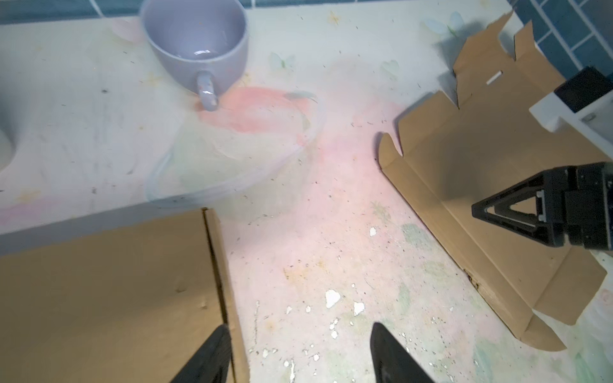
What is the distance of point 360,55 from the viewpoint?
1.263 ft

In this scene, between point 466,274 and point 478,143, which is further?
point 478,143

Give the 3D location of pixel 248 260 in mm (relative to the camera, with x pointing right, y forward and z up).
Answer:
(-60, 261, -59)

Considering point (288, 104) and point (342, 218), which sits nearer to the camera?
point (342, 218)

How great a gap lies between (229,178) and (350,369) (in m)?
0.262

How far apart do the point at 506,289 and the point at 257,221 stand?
35.9cm

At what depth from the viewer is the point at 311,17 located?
15.44 inches

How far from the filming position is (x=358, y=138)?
0.335 m

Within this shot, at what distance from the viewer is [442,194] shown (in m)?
0.328

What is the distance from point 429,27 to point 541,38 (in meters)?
0.335

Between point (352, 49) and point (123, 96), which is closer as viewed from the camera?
point (123, 96)

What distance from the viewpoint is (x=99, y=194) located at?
25.7 centimetres

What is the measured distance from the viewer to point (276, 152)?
1.006 ft

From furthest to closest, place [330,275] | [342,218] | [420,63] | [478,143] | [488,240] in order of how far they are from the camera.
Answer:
[420,63]
[478,143]
[488,240]
[342,218]
[330,275]

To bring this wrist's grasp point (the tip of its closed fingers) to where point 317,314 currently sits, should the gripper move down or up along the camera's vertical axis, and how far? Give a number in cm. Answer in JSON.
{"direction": "down", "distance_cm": 6.7}

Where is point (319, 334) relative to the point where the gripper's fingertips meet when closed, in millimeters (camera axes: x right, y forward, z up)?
(26, 157, -86)

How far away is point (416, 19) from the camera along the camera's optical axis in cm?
43.7

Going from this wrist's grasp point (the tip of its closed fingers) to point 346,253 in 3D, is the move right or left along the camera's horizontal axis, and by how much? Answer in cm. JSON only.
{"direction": "right", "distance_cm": 6.4}

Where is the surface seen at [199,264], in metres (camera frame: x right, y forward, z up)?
(-0.094, 0.206, -0.049)

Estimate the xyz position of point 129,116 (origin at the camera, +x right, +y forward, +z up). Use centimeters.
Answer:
(-22.7, 28.9, 11.7)

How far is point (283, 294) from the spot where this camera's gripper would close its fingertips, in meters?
0.170

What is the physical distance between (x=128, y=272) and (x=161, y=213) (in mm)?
83

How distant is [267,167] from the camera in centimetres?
29.9

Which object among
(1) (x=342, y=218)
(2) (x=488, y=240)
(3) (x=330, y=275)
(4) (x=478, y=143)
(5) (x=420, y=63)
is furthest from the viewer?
(5) (x=420, y=63)

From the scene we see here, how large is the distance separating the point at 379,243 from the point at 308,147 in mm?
161

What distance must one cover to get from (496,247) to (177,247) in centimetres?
42.5

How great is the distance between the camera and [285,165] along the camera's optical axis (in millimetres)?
303
